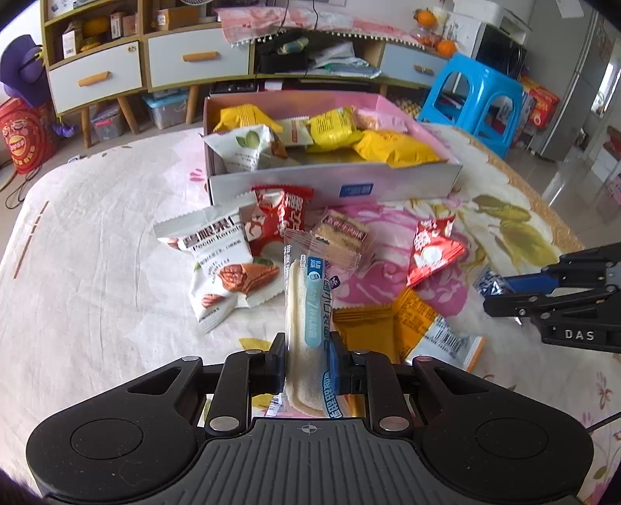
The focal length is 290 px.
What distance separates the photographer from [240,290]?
167 mm

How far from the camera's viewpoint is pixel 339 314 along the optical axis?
0.580 feet

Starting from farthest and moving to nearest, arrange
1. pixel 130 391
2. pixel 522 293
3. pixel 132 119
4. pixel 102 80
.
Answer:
pixel 132 119, pixel 102 80, pixel 522 293, pixel 130 391

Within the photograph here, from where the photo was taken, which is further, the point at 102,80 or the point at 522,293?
the point at 102,80

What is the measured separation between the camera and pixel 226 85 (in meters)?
0.884

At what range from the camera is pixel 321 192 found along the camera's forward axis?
0.232 m

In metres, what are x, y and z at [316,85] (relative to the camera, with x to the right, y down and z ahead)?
(0.022, -0.725, 0.982)

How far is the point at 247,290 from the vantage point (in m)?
0.170

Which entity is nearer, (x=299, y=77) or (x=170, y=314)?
(x=170, y=314)

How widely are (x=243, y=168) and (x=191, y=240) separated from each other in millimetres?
86

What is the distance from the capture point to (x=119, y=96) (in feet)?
2.381

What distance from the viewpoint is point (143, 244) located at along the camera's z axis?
0.206 metres

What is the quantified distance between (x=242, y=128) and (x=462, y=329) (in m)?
0.235

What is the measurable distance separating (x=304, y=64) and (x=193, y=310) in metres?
1.058

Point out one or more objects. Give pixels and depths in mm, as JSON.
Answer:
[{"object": "light-blue label", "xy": [310, 307], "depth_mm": 140}, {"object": "blue stool", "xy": [474, 101], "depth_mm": 835}, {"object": "white cardboard box", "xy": [334, 187], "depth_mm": 232}]

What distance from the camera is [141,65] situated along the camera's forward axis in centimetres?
66.5

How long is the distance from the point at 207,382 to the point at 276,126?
0.241 meters

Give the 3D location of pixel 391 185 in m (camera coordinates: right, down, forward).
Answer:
(0.073, -0.076, 0.250)
